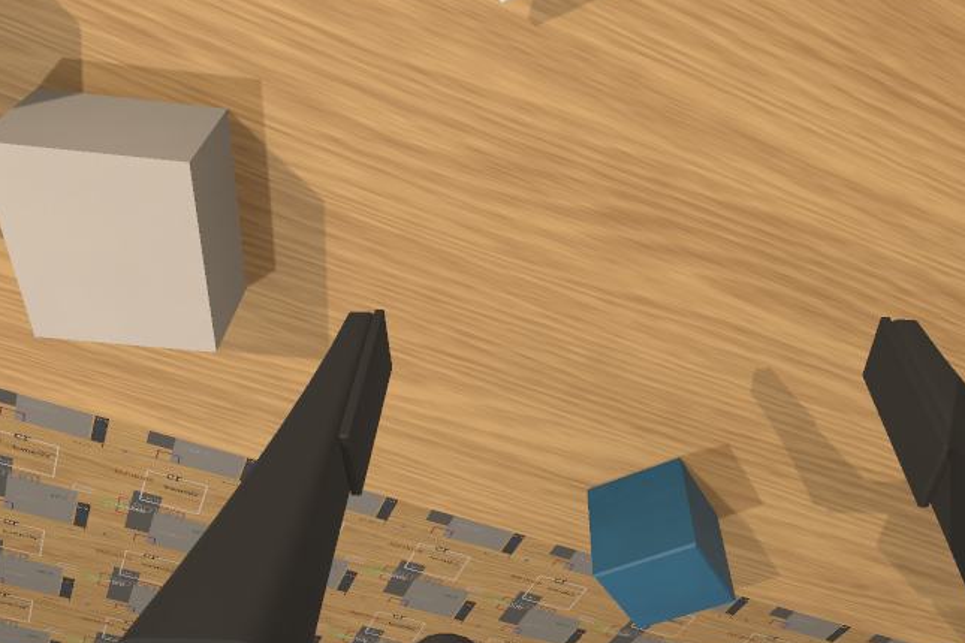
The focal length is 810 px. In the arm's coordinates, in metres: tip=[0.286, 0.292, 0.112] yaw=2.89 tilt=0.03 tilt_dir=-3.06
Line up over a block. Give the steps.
Block: at (121, 219)
Spot straight below the gripper: (583, 36)
Error right in the picture ≈ -0.112 m
Error up in the picture ≈ -0.035 m
Picture right, in the arm's axes = (cos(yaw), sin(yaw)) = (cos(2.89), sin(2.89)) = (-0.969, 0.249)
Picture up, in the arm's axes = (-sin(yaw), cos(yaw)) = (-0.249, -0.969)
Move = error right * picture right + error up * picture up = -0.112 * (-0.969, 0.249) + (-0.035) * (-0.249, -0.969) = (0.117, 0.006) m
New position = tip + move = (0.286, 0.292) + (0.117, 0.006) = (0.403, 0.298) m
Length of the move = sqrt(0.117^2 + 0.006^2) = 0.117 m
Lined up already (within 0.02 m)? 0.117 >= 0.02, so no
